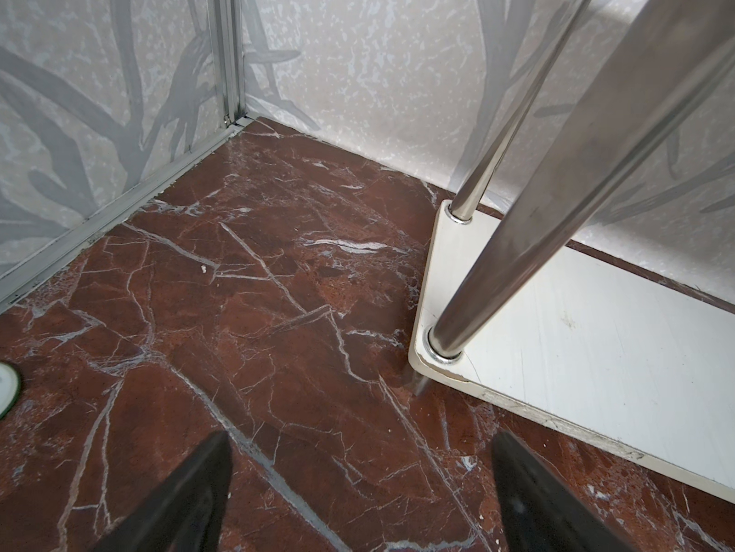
camera depth of the surface at x=77, y=186 - 330 millimetres
the surface at x=43, y=529 depth (from camera) - 168 millimetres
depth excess of the surface at x=564, y=173 over the surface at x=194, y=503 - 52 millimetres
depth excess of the surface at x=342, y=123 over the surface at x=63, y=503 - 327 millimetres
3D dist the surface at x=342, y=123 to the surface at x=194, y=503 - 514 millimetres
